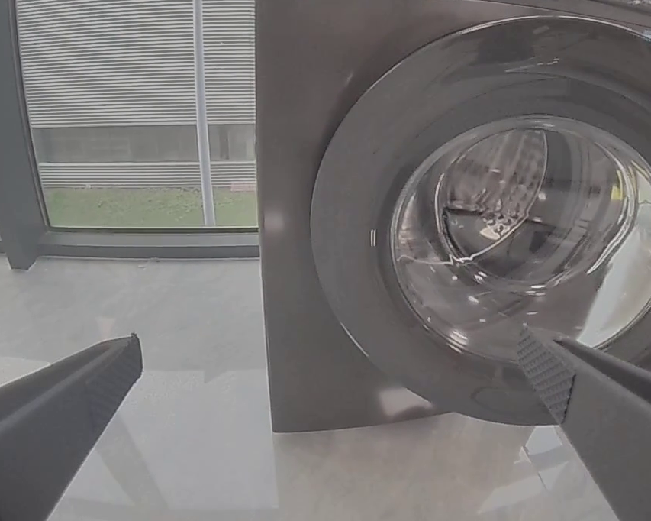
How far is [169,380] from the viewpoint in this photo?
80.0 cm

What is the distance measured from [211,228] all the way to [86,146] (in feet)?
1.46

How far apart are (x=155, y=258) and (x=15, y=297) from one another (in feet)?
1.35

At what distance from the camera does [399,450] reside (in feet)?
2.30

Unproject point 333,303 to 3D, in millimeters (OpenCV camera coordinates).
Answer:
(9, 54, 505)

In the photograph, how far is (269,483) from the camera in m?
0.64

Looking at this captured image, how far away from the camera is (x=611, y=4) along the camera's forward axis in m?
0.35

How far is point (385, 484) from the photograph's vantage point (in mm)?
649

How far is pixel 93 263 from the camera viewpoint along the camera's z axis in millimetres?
1100

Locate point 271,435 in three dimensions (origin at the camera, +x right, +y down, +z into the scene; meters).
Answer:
(-0.095, 0.320, 0.722)

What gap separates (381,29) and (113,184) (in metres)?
1.00

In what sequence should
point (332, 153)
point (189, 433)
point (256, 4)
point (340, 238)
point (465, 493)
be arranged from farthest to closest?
point (189, 433) > point (465, 493) > point (340, 238) > point (332, 153) > point (256, 4)

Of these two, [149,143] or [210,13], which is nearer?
[210,13]

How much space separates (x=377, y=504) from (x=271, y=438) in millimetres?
214

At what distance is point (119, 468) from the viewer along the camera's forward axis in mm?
629

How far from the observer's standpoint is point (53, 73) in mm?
865

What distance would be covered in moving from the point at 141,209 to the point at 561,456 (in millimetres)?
1198

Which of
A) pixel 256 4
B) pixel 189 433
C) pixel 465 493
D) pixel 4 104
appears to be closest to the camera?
pixel 256 4

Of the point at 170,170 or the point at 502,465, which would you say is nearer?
the point at 502,465

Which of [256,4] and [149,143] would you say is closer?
[256,4]

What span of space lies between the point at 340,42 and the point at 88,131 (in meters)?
0.94

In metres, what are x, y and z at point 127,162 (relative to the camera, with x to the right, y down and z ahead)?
(-0.574, -0.258, 1.042)

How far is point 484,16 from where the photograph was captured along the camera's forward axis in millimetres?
349
